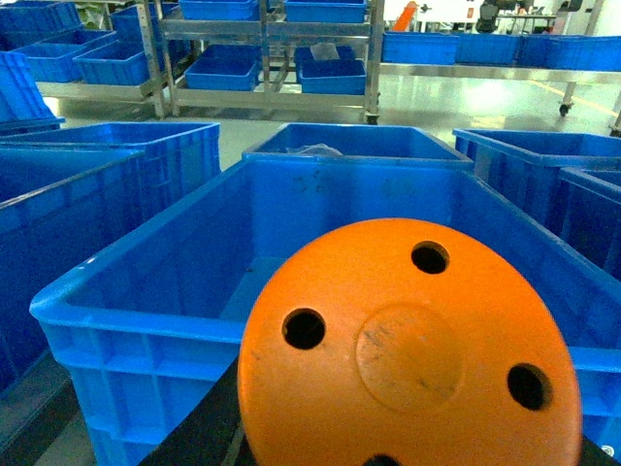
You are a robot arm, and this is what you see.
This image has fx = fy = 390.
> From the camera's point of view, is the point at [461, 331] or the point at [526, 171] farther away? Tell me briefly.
Looks like the point at [526, 171].
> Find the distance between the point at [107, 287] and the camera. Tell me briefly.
The camera is 233 mm from the point at [107, 287].
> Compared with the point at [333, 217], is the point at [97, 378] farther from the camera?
No
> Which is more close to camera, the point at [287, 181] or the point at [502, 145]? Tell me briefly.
The nearer one is the point at [287, 181].
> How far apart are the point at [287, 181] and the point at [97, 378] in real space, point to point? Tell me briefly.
My estimate is 403 mm.
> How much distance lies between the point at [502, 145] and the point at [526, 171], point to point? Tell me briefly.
The distance is about 105 mm.
